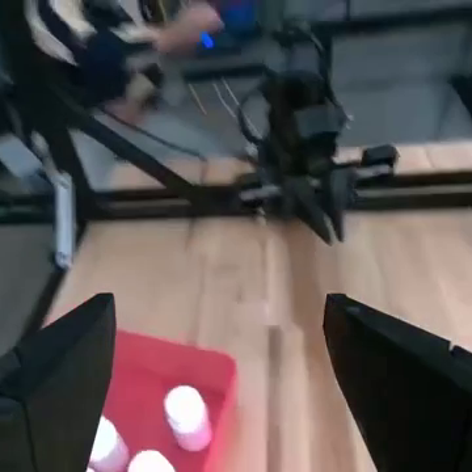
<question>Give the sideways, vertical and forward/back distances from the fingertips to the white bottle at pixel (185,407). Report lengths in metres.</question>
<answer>0.011m to the left; 0.245m down; 0.234m forward</answer>
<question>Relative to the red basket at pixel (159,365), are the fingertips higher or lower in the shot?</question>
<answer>higher</answer>
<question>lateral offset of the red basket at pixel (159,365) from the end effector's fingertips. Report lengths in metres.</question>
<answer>0.043m to the left</answer>
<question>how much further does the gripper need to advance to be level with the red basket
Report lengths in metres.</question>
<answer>0.327m</answer>
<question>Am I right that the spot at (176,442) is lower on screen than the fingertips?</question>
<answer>yes</answer>
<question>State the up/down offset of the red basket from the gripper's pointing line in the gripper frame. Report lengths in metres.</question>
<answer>0.266m down</answer>
